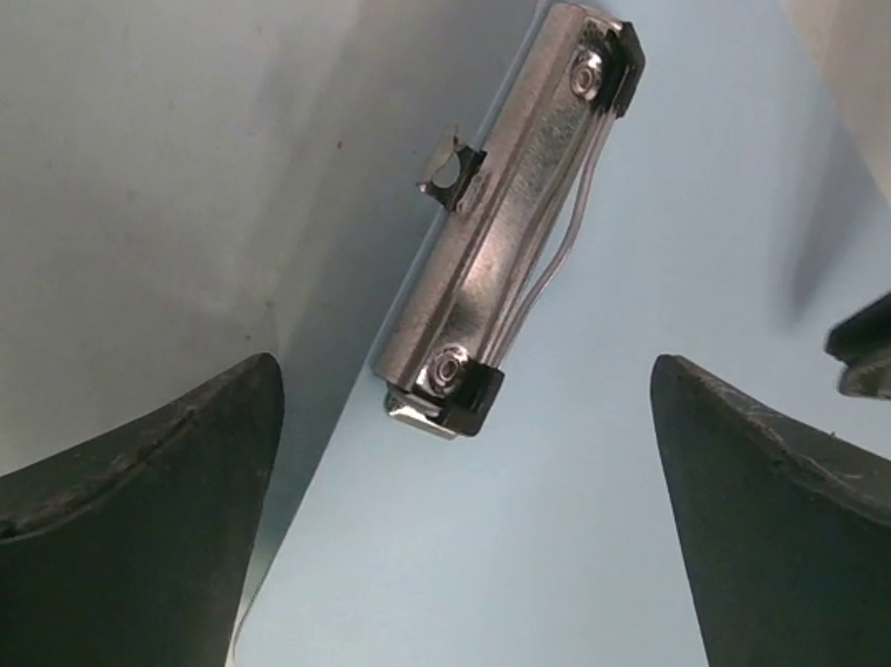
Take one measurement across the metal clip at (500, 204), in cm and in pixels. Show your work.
Physical size ≈ 10.1 cm
Opposite edges: (394, 417), (597, 12)
Size in the image = sqrt((597 - 394)^2 + (417 - 12)^2) = 453 px
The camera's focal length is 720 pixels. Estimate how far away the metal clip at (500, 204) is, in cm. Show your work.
Distance = focal length * physical size / size in the image = 720 * 10.1 / 453 = 16.1 cm
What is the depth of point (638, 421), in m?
0.230
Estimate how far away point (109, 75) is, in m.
0.128
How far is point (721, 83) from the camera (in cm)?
23.4
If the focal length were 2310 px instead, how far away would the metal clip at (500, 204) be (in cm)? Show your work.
Distance = focal length * physical size / size in the image = 2310 * 10.1 / 453 = 51.5 cm
